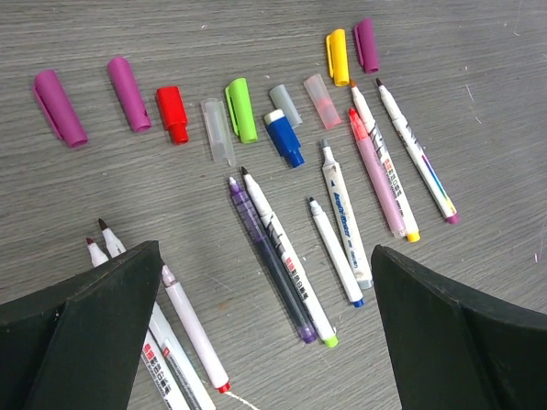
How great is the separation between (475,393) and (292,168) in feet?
0.637

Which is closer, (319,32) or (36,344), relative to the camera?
(36,344)

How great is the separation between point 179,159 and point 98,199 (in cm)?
5.3

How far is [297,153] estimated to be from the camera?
0.809 feet

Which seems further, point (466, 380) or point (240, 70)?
point (240, 70)

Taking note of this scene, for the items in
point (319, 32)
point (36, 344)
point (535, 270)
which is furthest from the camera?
point (535, 270)

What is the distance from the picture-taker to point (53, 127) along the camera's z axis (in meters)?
0.197

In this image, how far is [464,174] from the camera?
32.2 cm

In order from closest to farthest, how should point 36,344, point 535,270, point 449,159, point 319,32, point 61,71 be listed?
point 36,344, point 61,71, point 319,32, point 449,159, point 535,270

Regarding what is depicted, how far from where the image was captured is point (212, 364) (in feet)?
0.685

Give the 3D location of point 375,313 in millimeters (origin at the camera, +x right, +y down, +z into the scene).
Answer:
(76, 81, 267)

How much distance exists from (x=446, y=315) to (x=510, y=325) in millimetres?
21

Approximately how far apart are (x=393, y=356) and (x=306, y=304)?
0.115m

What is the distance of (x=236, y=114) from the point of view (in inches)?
9.33

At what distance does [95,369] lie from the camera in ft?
0.304

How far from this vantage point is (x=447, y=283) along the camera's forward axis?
0.100m

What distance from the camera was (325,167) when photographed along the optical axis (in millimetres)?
260

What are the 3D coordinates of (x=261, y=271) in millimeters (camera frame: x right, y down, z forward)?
(-8, 44, 236)

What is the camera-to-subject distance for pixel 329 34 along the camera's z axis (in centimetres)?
28.3

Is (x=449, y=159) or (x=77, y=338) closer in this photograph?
(x=77, y=338)

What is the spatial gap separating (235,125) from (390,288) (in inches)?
6.06

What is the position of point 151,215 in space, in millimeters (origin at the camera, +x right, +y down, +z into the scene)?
(-73, 6, 214)
